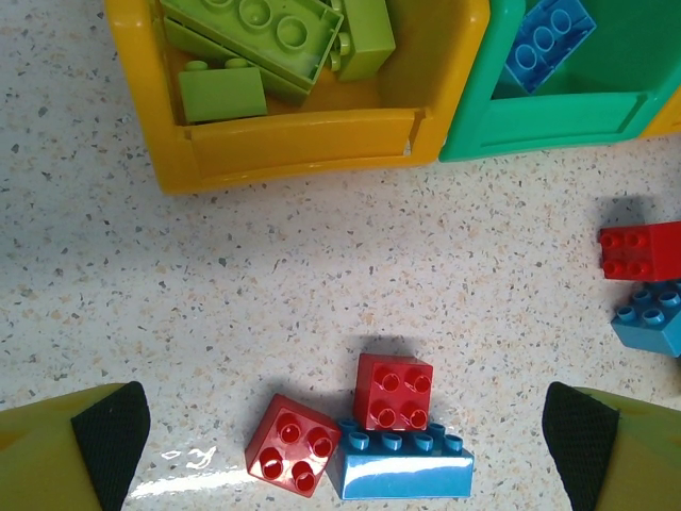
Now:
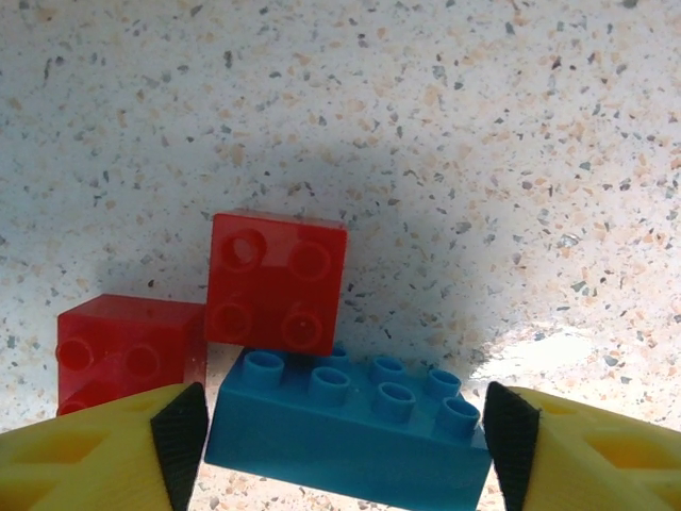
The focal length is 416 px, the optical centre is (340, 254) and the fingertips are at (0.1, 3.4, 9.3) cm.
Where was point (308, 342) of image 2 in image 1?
[422, 424]
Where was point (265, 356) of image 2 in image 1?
[392, 434]
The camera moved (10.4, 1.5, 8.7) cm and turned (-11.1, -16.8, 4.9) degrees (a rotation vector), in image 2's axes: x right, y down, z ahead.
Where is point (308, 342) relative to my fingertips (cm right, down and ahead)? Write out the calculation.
Same point in image 1: (422, 424)
Lens distortion: small
With the camera's turn undone = (422, 424) rotated by (11.1, 16.8, -4.9) degrees = (564, 335)
Parallax in x = 564 - 308 = 256 px
Pixels from centre = 564 - 340 = 224 px
Depth = (focal length * move right - pixels from centre * move ahead) / parallax = (416 * 10.4 - 224 * 8.7) / 256 = (4326.4 - 1948.8) / 256 = 2377.6 / 256 = 9.3 cm
Right of the camera = (x - centre x) * depth / focal length = (308 - 340) * 9.3 / 416 = -0.7 cm
Down from the camera = (y - centre y) * depth / focal length = (342 - 254) * 9.3 / 416 = 2.0 cm
From the fingertips = (right, down, depth) - fingertips = (-0.7, 2.0, 9.3) - (0.1, 3.4, 9.3) = (-0.8, -1.4, 0.0) cm
Is that point where the fingertips would close? maybe
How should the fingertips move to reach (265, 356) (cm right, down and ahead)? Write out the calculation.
Same point in image 1: (392, 434)
Lens distortion: small
With the camera's turn undone = (392, 434) rotated by (11.1, 16.8, -4.9) degrees = (530, 345)
Parallax in x = 530 - 265 = 265 px
Pixels from centre = 530 - 340 = 190 px
Depth = (focal length * move right - pixels from centre * move ahead) / parallax = (416 * 10.4 - 190 * 8.7) / 265 = (4326.4 - 1653) / 265 = 2673.4 / 265 = 10.1 cm
Right of the camera = (x - centre x) * depth / focal length = (265 - 340) * 10.1 / 416 = -1.8 cm
Down from the camera = (y - centre y) * depth / focal length = (356 - 254) * 10.1 / 416 = 2.5 cm
From the fingertips = (right, down, depth) - fingertips = (-1.8, 2.5, 10.1) - (0.1, 3.4, 9.3) = (-1.9, -0.9, 0.8) cm
Is that point where the fingertips would close? maybe
